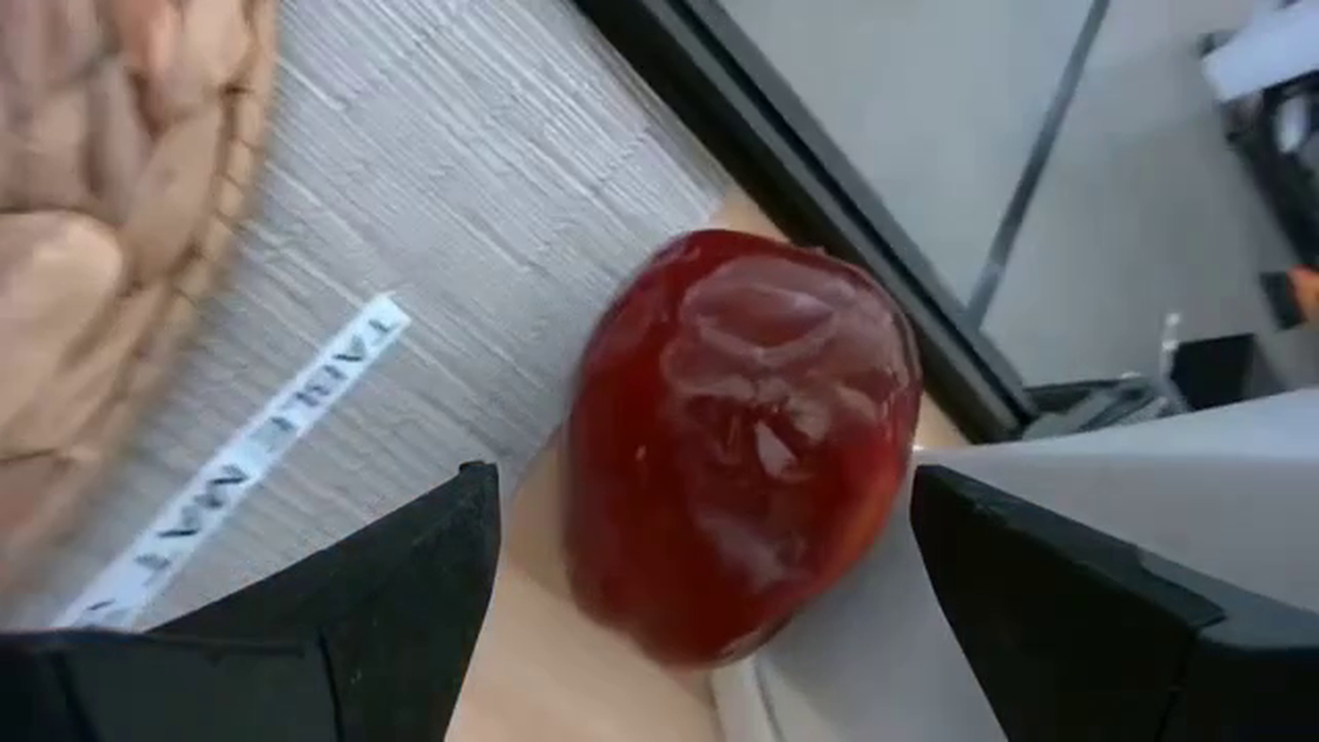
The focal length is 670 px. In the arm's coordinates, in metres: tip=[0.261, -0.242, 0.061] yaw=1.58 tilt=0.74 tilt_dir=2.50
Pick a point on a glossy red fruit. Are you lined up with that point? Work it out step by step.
Glossy red fruit: pixel (749, 400)
Going straight down, the gripper lands at: (622, 494)
Error right in the picture ≈ 0.019 m
Error up in the picture ≈ 0.019 m
Picture right, in the arm's axes = (cos(yaw), sin(yaw)) = (cos(1.58), sin(1.58)) = (-0.009, 1.000)
Picture up, in the arm's axes = (-sin(yaw), cos(yaw)) = (-1.000, -0.009)
Move = error right × picture right + error up × picture up = 0.019 × (-0.009, 1.000) + 0.019 × (-1.000, -0.009) = (-0.019, 0.019) m
New position = tip + move = (0.261, -0.242) + (-0.019, 0.019) = (0.242, -0.223) m
Distance to move = √((-0.019)² + 0.019²) = 0.027 m
Lined up (within 0.02 m)? 0.027 ≥ 0.02, so no
